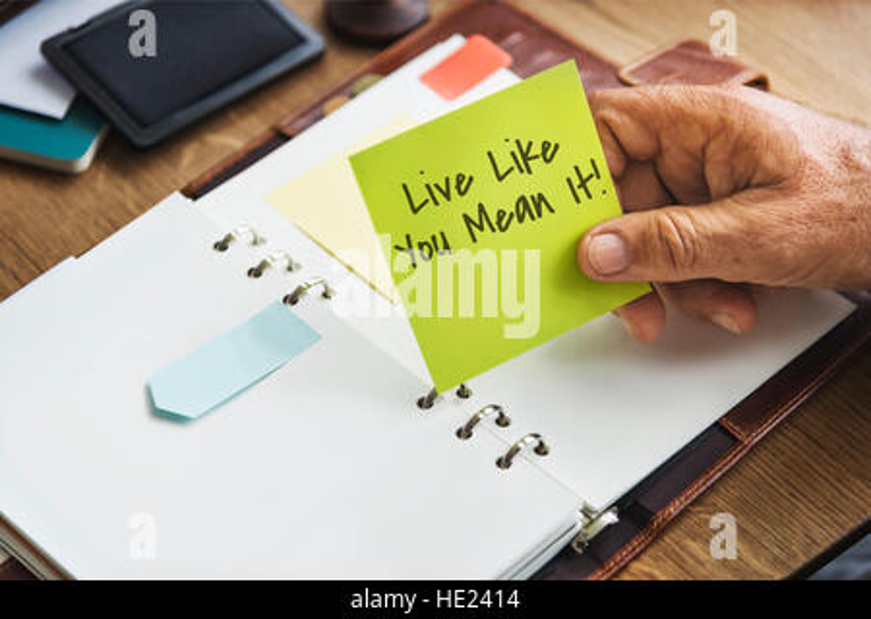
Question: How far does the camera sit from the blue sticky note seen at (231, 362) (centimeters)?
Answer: 40.7

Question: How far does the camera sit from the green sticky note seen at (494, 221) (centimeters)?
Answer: 38.9

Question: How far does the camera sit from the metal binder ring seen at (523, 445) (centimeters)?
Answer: 39.5

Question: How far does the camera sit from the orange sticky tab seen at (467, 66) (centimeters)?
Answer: 50.1

